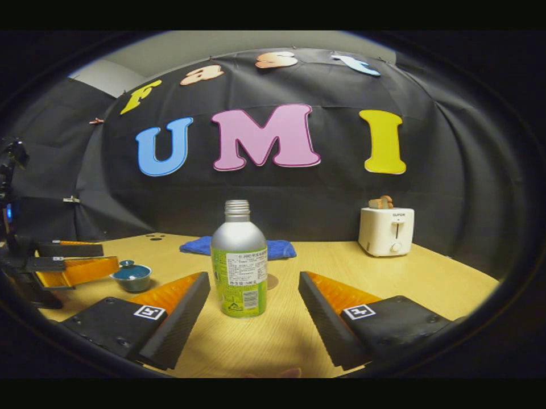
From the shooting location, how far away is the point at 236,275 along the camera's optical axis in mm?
178

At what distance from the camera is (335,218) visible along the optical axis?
58.2 cm

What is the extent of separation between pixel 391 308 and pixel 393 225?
14.68 inches

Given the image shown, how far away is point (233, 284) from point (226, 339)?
81 millimetres

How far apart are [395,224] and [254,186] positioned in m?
0.436

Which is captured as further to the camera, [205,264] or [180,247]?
[180,247]

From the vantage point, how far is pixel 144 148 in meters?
0.562

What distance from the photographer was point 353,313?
2.75 inches

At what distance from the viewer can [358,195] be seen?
0.545 metres

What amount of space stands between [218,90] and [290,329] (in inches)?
29.72

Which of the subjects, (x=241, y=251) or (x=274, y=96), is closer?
(x=241, y=251)

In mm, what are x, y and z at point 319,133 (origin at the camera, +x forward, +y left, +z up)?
(513, -151, 250)

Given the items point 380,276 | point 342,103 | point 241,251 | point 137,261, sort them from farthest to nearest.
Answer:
point 342,103, point 137,261, point 380,276, point 241,251

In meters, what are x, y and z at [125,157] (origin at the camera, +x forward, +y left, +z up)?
(0.573, 0.640, 0.245)

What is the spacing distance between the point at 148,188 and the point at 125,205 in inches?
7.18

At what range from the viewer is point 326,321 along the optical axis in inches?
3.09

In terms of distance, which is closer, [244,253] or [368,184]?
[244,253]

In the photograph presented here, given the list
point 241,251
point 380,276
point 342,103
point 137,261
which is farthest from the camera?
point 342,103

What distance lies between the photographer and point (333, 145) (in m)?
0.517

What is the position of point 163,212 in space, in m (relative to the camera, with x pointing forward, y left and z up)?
(0.651, 0.454, -0.034)

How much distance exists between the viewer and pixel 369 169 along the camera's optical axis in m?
0.515

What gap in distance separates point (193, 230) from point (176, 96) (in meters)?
0.636

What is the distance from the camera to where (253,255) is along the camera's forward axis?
182mm
